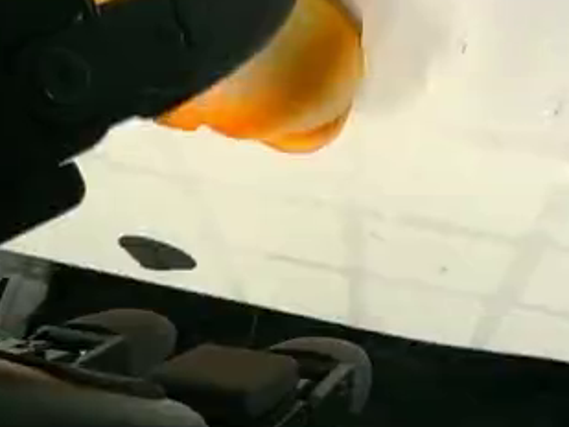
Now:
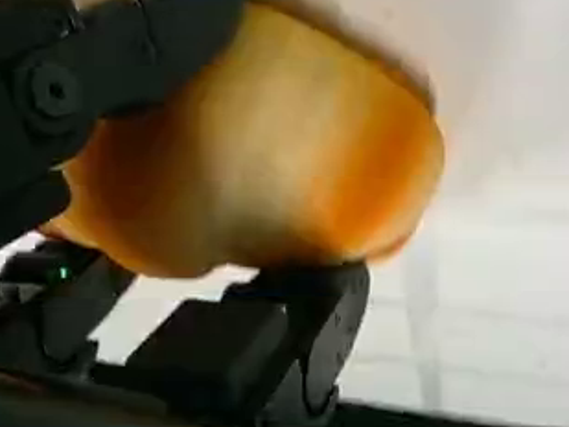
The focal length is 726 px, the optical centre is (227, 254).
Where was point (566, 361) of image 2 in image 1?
[460, 269]
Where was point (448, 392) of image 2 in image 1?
[370, 303]
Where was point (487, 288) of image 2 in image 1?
[399, 194]
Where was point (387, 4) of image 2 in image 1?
out of view
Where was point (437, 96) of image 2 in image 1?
[365, 28]
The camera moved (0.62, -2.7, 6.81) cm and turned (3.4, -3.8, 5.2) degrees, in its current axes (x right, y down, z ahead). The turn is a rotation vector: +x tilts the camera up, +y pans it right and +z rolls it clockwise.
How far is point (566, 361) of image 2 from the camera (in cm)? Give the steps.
In image 1: (460, 269)
Lens distortion: small
With the camera's turn undone = (460, 269) rotated by (-3.4, 3.8, -5.2) degrees = (517, 289)
Parallax in y = 289 − 361 = -72 px
Pixels from centre = 289 − 254 = 35 px
Depth = (focal length × move down − pixels from centre × move ahead) / parallax = (726 × (-2.7) − 35 × 6.81) / (-72) = (-1960.2 − 238.35) / (-72) = -2198.55 / (-72) = 30.5 cm
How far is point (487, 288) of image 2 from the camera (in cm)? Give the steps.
In image 1: (399, 194)
Lens distortion: small
With the camera's turn undone = (399, 194) rotated by (-3.4, 3.8, -5.2) degrees = (446, 219)
Parallax in y = 219 − 288 = -69 px
Pixels from centre = 219 − 254 = -35 px
Depth = (focal length × move down − pixels from centre × move ahead) / parallax = (726 × (-2.7) − (-35) × 6.81) / (-69) = (-1960.2 − (-238.35)) / (-69) = -1721.85 / (-69) = 25.0 cm
